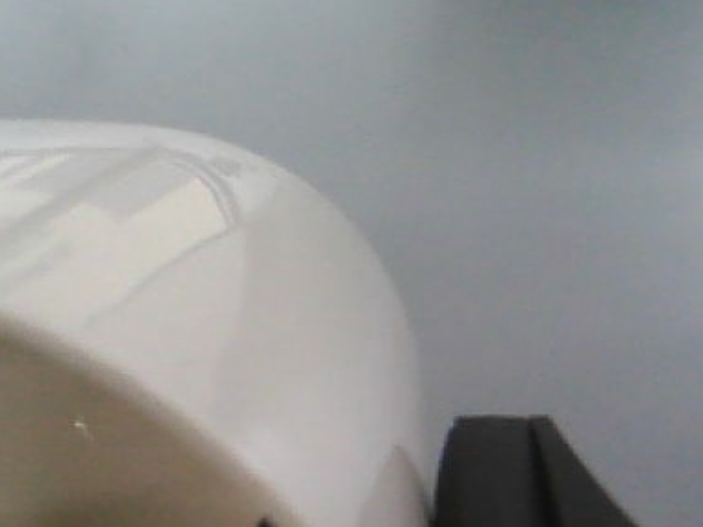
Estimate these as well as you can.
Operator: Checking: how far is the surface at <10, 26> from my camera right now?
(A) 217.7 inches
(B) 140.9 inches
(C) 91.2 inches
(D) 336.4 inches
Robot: C
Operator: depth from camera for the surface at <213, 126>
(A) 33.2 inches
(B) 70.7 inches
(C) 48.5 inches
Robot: B
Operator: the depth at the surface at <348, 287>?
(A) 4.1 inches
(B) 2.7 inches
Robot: A
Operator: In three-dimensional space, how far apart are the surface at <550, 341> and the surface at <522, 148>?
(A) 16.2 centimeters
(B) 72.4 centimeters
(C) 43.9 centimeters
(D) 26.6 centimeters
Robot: C
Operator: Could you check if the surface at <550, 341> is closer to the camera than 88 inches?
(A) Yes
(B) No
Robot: A
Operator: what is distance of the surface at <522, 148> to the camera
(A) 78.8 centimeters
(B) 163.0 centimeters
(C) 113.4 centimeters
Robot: B
